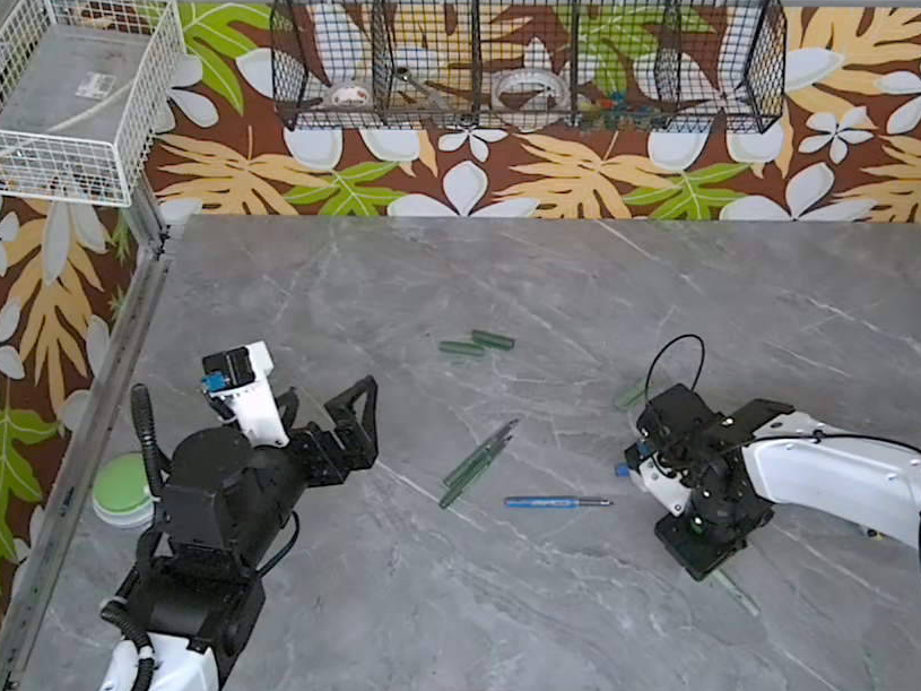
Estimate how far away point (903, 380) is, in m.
1.071
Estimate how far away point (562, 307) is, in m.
1.141
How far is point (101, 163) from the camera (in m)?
0.789
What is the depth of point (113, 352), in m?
1.151
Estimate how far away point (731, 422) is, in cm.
69.9
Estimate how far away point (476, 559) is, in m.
0.915
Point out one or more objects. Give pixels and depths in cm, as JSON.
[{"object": "white wire basket", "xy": [60, 89], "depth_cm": 87.1}, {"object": "black wire basket", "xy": [384, 44], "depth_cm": 98.7}]
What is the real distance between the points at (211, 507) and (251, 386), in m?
0.139
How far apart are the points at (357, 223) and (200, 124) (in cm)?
25.7
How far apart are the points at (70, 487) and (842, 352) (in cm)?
99.9
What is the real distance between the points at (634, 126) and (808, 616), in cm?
57.0
